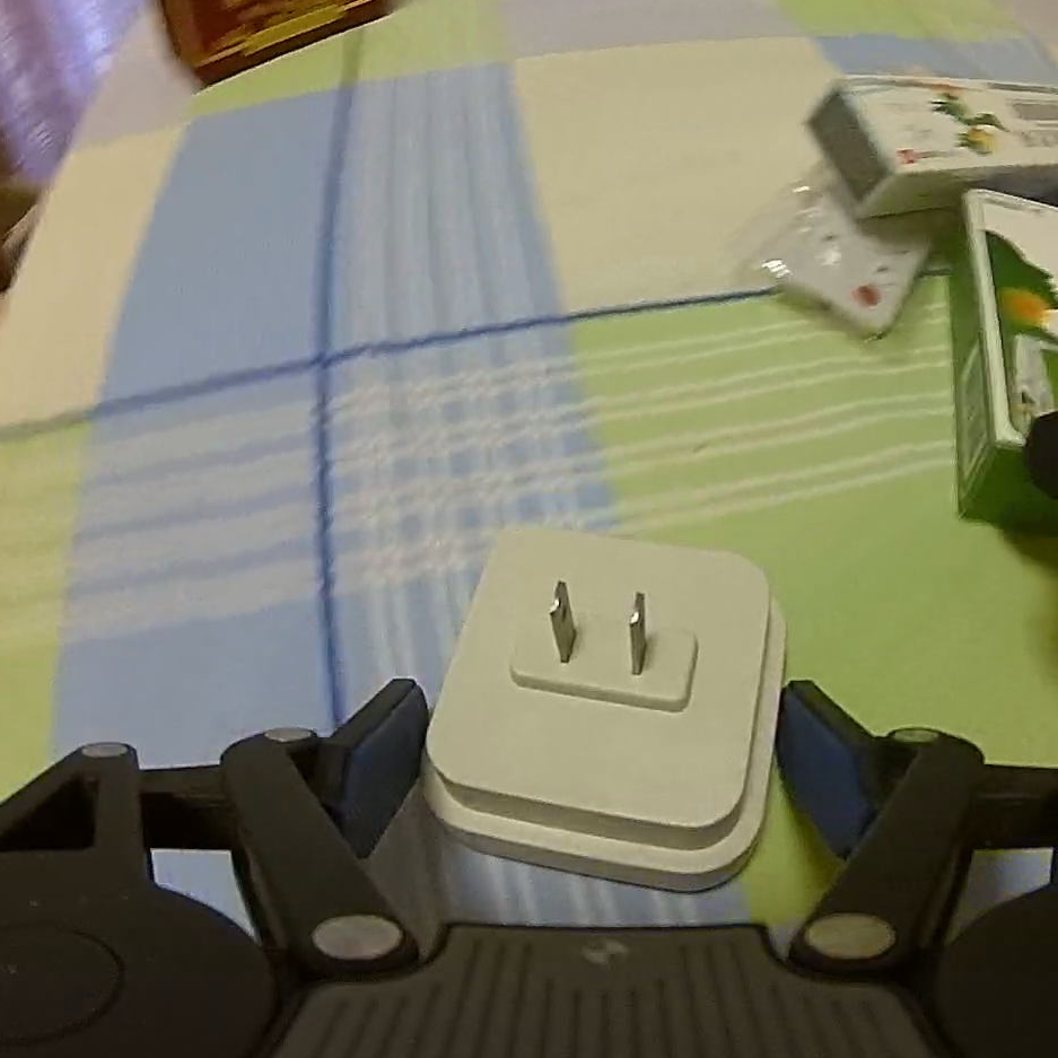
Measure how far the white charger at (602,726) and the cardboard box at (903,140) are from each other. Use m.
=> 0.190 m
closest to cam between the white charger at (602,726) and the cardboard box at (903,140)?
=> the white charger
Before I do anything, I need to know how wide the white charger at (602,726) is. Use m.
=> 0.057 m
